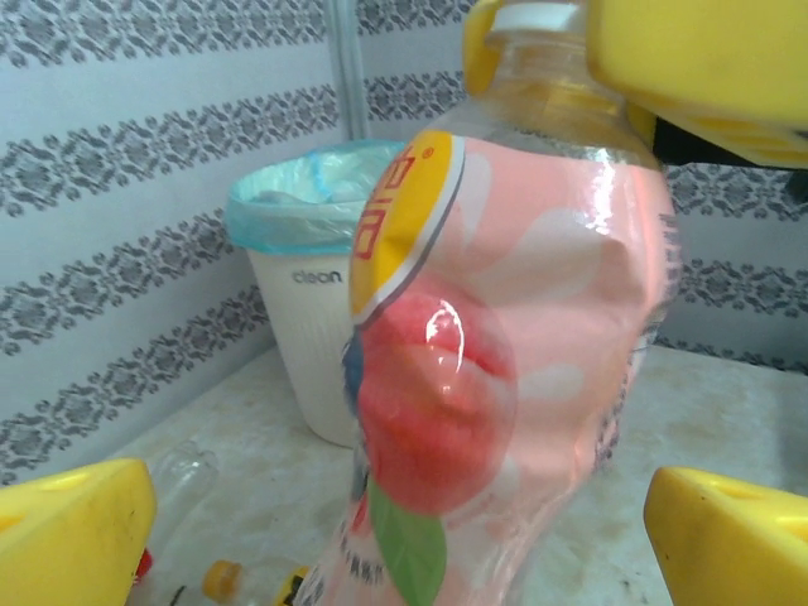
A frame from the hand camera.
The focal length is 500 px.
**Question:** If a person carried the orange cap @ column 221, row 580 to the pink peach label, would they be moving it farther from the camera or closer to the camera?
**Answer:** closer

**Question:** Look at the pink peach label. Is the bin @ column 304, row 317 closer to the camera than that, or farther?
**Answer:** farther

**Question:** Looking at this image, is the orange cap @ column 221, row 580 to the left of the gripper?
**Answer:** yes

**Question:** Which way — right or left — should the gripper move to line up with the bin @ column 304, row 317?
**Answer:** left

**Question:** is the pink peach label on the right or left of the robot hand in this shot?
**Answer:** right

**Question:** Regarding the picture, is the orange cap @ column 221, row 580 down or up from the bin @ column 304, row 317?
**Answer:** down

